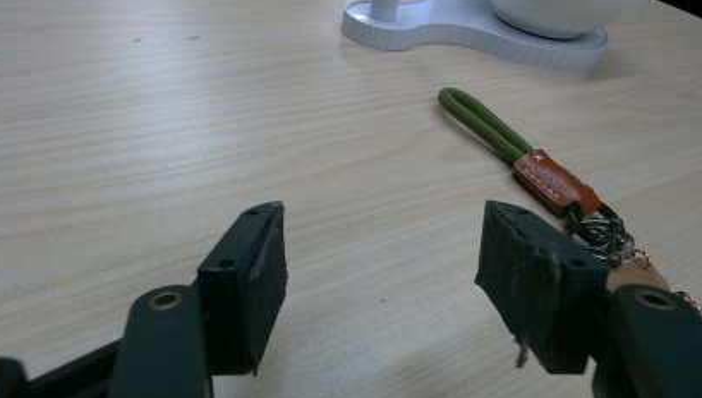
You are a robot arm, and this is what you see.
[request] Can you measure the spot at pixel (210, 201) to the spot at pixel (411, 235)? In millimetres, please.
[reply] around 83 mm
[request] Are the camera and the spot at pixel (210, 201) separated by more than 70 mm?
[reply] yes
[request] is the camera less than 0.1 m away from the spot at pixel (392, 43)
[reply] no
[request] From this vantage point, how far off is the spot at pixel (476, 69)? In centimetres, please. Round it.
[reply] around 27 cm
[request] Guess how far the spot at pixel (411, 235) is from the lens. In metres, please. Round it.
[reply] around 0.15 m
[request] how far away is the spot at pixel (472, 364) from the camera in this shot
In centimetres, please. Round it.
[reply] around 12 cm
